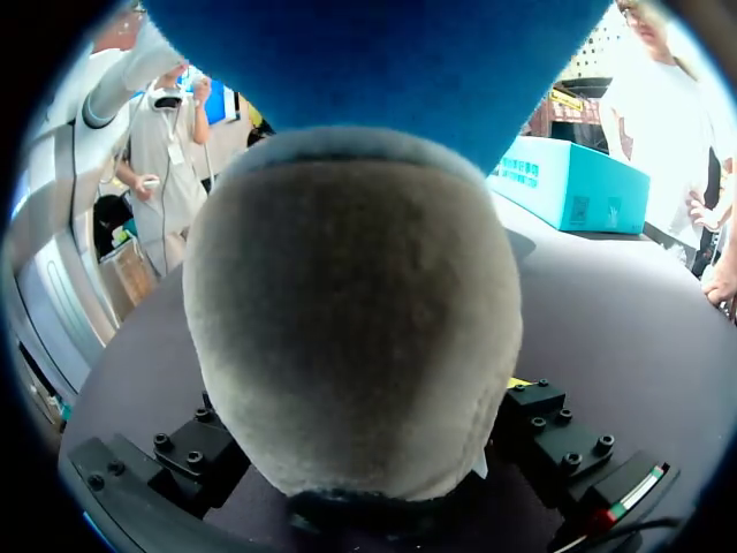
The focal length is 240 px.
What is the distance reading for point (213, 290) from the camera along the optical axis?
0.037 m

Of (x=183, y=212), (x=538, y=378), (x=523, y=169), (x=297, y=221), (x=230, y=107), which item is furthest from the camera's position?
(x=230, y=107)

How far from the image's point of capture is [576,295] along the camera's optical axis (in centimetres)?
17.4

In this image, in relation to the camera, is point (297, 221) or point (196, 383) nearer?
point (297, 221)

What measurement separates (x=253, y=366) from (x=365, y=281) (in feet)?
0.089

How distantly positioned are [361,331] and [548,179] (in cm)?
41.2

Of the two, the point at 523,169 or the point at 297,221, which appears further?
the point at 523,169

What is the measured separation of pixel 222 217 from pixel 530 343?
0.173m

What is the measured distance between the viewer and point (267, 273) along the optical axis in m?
0.037

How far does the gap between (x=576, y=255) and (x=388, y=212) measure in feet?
1.028

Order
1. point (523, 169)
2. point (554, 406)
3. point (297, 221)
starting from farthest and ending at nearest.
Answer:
point (523, 169)
point (554, 406)
point (297, 221)

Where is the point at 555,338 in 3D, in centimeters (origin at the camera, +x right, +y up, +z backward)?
(12.2, -3.9, -13.9)

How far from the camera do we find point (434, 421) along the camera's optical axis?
1.71 inches

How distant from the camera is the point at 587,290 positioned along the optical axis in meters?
0.177

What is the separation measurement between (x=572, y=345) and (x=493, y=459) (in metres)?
0.106

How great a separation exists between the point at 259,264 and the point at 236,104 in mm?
4706

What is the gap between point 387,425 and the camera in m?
0.041

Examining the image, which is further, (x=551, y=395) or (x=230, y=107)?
(x=230, y=107)

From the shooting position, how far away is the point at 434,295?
0.132ft

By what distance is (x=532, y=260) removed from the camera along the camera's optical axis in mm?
231

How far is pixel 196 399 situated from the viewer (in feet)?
0.373

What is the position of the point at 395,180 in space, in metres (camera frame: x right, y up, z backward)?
(0.002, 0.017, -0.038)

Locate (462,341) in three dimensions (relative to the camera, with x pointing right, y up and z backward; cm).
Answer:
(1.4, -1.1, -4.3)
